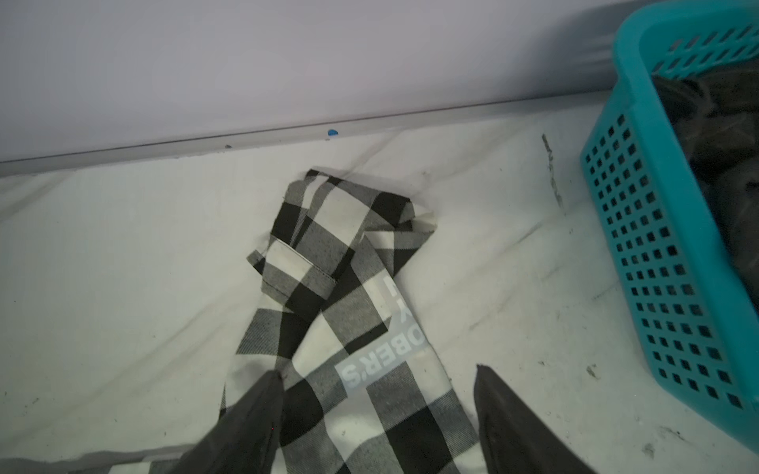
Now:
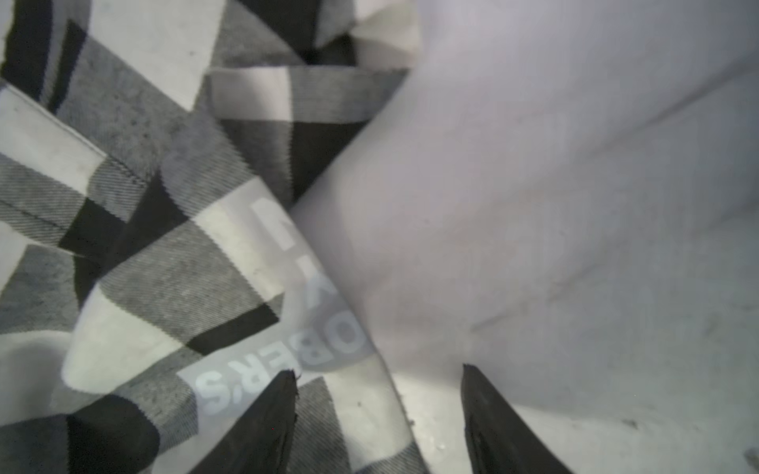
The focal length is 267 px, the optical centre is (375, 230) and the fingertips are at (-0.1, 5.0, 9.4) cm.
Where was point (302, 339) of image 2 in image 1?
[397, 340]
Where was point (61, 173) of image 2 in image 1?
[294, 272]
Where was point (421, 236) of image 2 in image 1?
[443, 289]
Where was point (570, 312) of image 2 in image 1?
[506, 315]
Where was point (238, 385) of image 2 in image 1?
[364, 371]
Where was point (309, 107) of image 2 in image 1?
[401, 244]
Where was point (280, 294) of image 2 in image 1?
[389, 317]
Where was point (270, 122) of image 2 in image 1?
[385, 251]
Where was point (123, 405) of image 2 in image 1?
[306, 387]
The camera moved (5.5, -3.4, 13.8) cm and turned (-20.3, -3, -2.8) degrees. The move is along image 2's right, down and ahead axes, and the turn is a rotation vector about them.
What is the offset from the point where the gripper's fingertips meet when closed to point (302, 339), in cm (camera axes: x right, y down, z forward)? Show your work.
Match in image 1: (397, 340)
Lens distortion: small
With the camera's turn undone = (397, 340) rotated by (20.3, 3, 2.8) degrees = (406, 241)
Disparity in x = 406 - 302 = 104 px
Pixels from centre = 406 - 375 = 31 px
Depth = (focal length * move right - pixels from centre * move ahead) / disparity = (267 * 5.5 - 31 * 13.8) / 104 = (1468.5 - 427.8) / 104 = 1040.7 / 104 = 10.0 cm
Right of the camera ≈ -2.7 cm
Down from the camera ≈ 3.8 cm
From the fingertips = (right, down, depth) - fingertips = (-2.7, 3.8, 10.0) - (-0.1, 5.0, 9.4) = (-2.6, -1.2, 0.6) cm
Between the fingers? maybe
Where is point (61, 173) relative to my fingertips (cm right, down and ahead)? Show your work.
Match in image 1: (294, 272)
Lens distortion: small
With the camera's turn undone = (294, 272) rotated by (20.3, 3, 2.8) degrees = (309, 173)
Disparity in x = 309 - 61 = 248 px
Pixels from centre = 309 - 375 = -66 px
Depth = (focal length * move right - pixels from centre * move ahead) / disparity = (267 * 5.5 - (-66) * 13.8) / 248 = (1468.5 - (-910.8)) / 248 = 2379.3 / 248 = 9.6 cm
Right of the camera ≈ -11.4 cm
Down from the camera ≈ -1.9 cm
From the fingertips = (right, down, depth) - fingertips = (-11.4, -1.9, 9.6) - (-0.1, 5.0, 9.4) = (-11.3, -6.9, 0.2) cm
Between the fingers? no
